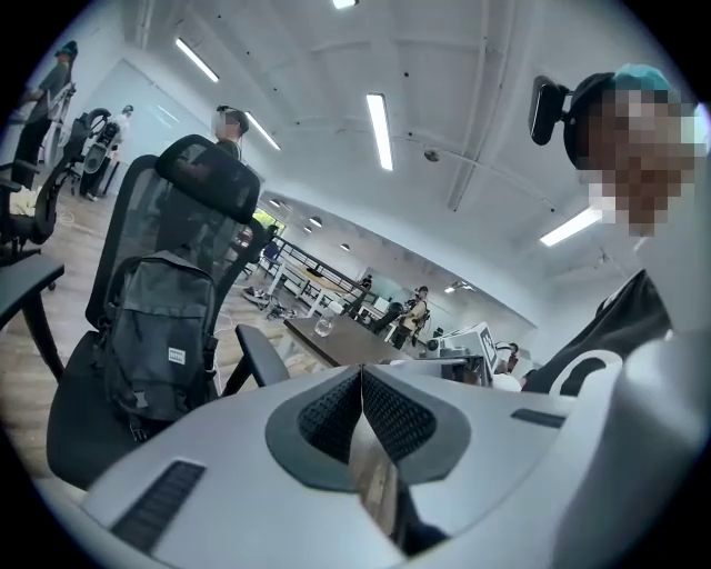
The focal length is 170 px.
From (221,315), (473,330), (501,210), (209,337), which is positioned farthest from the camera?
(501,210)

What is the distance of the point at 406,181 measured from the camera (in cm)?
329.0

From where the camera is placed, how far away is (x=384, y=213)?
3.55m

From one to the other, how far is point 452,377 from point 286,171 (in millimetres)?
5597

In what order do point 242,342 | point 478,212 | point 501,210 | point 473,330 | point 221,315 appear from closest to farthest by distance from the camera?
point 473,330 → point 242,342 → point 221,315 → point 501,210 → point 478,212

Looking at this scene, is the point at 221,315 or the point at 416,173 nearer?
the point at 221,315

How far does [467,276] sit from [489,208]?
4.755ft

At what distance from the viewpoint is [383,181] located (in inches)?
134.67

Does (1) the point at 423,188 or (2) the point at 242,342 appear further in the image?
(1) the point at 423,188

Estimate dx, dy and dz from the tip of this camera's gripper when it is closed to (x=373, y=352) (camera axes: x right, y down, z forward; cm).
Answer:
(8.5, 33.2, 78.4)

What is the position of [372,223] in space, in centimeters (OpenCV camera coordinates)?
(35.1, -134.8, 364.3)

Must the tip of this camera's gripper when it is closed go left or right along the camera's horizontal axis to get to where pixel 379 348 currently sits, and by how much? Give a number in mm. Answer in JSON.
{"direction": "right", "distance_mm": 133}

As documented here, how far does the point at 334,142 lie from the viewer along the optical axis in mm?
3212

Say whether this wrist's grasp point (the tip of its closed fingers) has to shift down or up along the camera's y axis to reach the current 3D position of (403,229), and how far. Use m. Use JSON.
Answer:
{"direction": "up", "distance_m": 1.236}

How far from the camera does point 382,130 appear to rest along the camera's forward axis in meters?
1.68

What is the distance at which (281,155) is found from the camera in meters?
3.91

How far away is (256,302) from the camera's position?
2447mm

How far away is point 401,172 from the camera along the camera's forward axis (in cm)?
308.3

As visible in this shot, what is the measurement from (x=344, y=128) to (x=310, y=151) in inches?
60.78

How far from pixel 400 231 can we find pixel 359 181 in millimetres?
1543

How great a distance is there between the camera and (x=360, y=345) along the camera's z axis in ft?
2.96

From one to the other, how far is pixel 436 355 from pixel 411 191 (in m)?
3.89

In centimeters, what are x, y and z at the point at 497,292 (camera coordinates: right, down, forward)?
(303.3, 19.7, 302.4)

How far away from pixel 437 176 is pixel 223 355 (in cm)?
402.9

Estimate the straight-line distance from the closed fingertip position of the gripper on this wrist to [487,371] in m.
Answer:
0.17

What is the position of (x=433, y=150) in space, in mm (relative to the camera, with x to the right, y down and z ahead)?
(959, -1670, 1669)

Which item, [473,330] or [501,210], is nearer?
[473,330]
